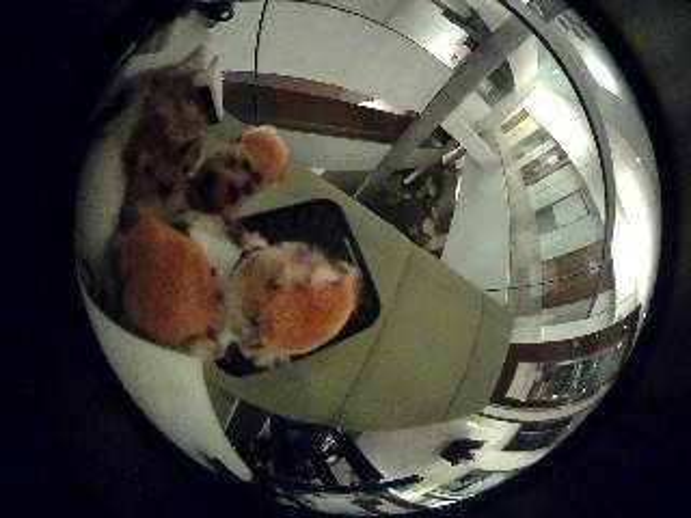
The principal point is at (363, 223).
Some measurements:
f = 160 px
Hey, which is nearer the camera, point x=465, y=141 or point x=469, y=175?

point x=465, y=141

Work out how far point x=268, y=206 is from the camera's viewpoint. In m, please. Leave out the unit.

0.4

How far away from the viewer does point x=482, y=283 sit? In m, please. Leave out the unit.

2.2

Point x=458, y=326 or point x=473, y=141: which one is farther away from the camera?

point x=473, y=141

